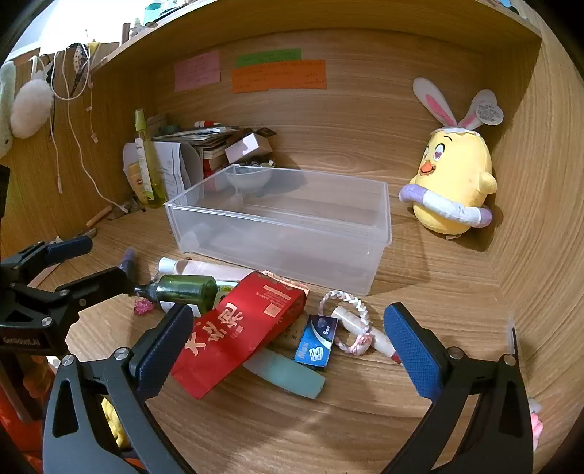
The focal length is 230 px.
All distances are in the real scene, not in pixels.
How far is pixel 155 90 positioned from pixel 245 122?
0.320m

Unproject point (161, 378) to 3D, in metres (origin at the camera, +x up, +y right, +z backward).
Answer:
(-0.053, -0.049, -0.066)

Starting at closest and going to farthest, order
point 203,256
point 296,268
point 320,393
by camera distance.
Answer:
point 320,393, point 296,268, point 203,256

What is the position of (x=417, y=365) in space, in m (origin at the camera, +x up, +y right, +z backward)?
(-0.048, 0.050, -0.068)

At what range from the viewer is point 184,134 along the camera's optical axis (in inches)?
15.27

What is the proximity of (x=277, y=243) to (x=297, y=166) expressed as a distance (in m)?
0.296

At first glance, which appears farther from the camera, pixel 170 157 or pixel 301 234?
pixel 170 157

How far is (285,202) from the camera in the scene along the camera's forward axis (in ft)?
1.225

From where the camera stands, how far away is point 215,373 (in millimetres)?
122

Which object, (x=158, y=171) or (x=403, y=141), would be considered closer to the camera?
(x=403, y=141)

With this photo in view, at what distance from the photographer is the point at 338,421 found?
12.2cm

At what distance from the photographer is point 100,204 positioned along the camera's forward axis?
0.396 metres

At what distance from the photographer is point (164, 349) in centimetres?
7.3

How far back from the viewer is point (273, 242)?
226 mm

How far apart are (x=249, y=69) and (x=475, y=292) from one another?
56.2 centimetres

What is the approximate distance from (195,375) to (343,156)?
1.431ft

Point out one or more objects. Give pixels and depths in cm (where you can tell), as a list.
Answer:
- pale pink tube (204,268): 25.3 cm
- empty clear plastic bin (288,226)
- braided hair tie (347,303)
- small blue box (316,343): 17.3 cm
- yellow plush chick (453,182): 24.0 cm
- red packet (241,328): 15.9 cm

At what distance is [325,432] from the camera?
0.116 meters
